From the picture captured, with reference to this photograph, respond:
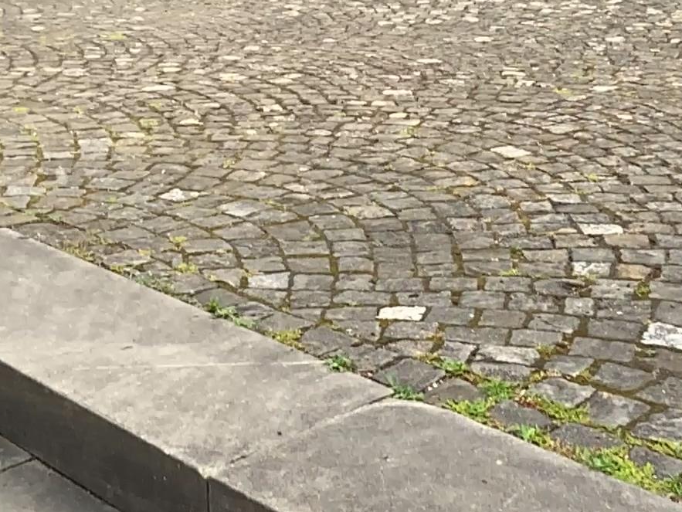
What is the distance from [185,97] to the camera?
4135 mm

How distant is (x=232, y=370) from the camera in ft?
6.61

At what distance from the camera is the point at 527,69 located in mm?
4426

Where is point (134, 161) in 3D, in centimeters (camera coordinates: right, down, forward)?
(-55, -25, 338)

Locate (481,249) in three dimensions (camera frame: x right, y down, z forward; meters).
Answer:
(0.30, -0.02, 2.64)

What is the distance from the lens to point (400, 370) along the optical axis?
2018 millimetres

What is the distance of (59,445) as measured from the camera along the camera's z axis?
199 centimetres

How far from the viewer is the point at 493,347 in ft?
6.93

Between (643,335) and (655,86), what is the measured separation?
2.24m

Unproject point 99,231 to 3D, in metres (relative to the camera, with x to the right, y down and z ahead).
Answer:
(-0.53, -0.06, 2.77)

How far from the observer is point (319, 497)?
160 cm

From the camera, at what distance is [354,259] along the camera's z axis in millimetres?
2572

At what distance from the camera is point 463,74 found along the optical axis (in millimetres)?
4352
